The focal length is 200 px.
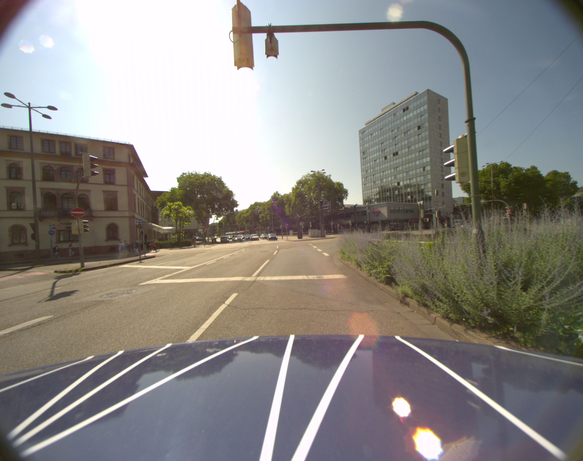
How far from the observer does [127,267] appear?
43.7 feet

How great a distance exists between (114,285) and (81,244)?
96.3 ft

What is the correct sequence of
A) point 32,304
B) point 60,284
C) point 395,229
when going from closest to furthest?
point 32,304 < point 60,284 < point 395,229

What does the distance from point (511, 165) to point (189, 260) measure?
100661 millimetres

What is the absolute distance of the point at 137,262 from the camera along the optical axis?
1580 cm

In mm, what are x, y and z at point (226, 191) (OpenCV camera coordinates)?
(-17723, -11148, 54985)

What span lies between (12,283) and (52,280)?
1.96 m

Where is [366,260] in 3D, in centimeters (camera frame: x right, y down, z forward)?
(236, 88, 657)

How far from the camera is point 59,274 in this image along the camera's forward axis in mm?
11709

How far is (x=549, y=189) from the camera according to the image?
70.2 metres

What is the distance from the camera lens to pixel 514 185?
6496 centimetres

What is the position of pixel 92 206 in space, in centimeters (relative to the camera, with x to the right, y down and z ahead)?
(-2754, -361, 2819)

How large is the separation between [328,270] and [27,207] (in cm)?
3845

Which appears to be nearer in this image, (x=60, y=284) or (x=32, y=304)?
(x=32, y=304)

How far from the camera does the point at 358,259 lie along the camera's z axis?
733cm

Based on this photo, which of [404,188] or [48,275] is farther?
[404,188]

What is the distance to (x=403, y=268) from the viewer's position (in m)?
4.59

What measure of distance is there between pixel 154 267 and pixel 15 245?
28433mm

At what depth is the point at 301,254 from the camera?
1453cm

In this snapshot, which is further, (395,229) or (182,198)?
(395,229)

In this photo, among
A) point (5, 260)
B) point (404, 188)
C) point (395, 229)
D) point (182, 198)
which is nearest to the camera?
point (5, 260)

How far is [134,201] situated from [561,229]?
1653 inches

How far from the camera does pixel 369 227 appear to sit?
66769mm
